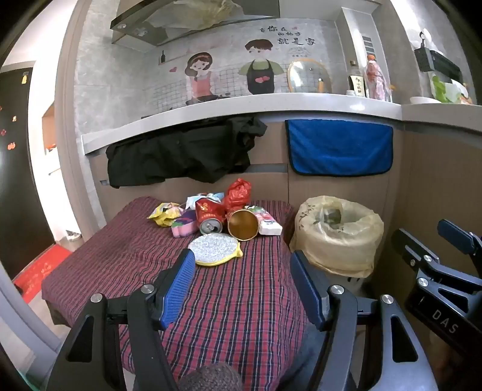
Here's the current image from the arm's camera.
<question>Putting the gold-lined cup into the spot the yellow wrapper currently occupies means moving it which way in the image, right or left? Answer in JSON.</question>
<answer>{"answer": "left"}</answer>
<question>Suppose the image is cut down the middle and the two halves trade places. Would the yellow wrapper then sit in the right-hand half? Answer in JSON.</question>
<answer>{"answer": "yes"}</answer>
